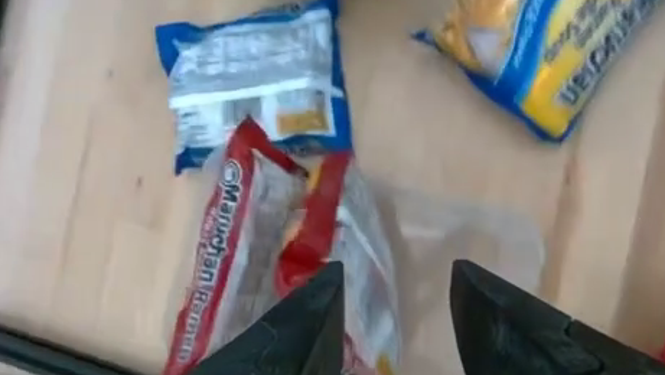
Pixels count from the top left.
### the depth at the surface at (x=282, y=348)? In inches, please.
2.6 in

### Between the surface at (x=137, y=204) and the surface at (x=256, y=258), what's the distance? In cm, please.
18.4 cm

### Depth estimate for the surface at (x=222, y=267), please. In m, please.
0.239 m

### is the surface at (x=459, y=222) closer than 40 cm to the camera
yes

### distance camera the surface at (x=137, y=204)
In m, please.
0.384 m

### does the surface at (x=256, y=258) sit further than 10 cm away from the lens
yes

